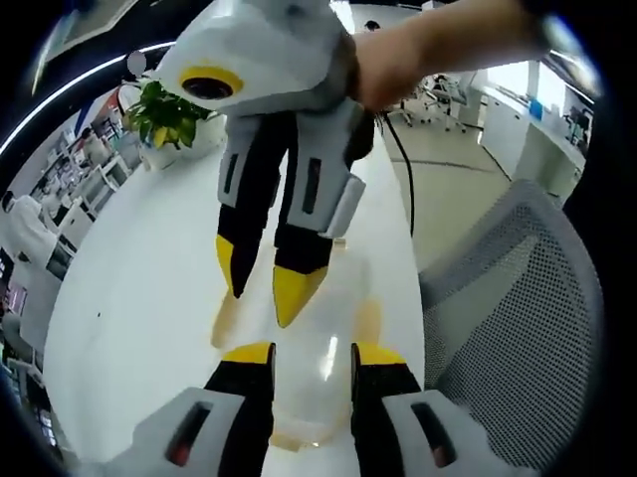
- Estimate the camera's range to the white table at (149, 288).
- 0.283 m.
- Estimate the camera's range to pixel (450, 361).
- 0.171 m.
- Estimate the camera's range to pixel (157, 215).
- 0.420 m.
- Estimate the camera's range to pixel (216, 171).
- 0.485 m.
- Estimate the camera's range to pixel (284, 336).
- 0.217 m.
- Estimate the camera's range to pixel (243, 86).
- 0.063 m.
